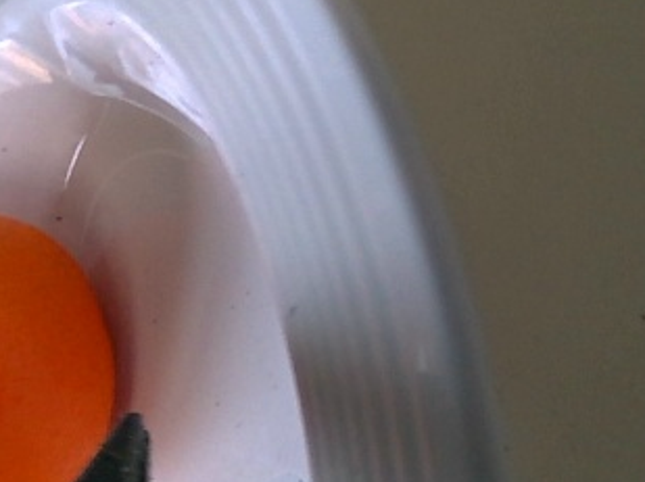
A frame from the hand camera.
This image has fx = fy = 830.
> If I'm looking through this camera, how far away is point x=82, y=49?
It's about 14 cm away.
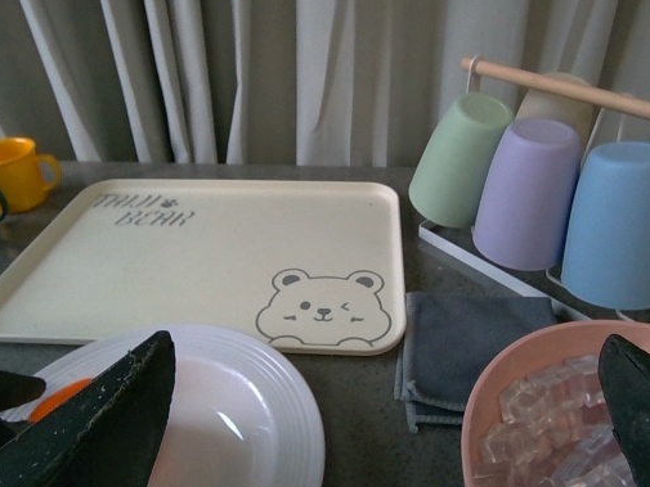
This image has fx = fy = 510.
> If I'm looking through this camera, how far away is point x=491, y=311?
It's about 42 cm away.
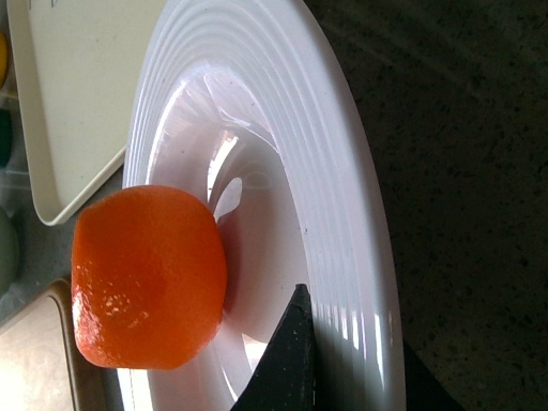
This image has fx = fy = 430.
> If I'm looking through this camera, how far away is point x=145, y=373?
It's about 19 cm away.
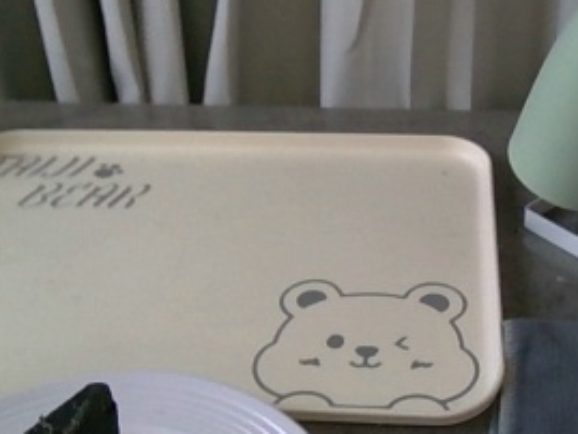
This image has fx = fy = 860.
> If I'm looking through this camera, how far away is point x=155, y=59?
It's about 70 cm away.
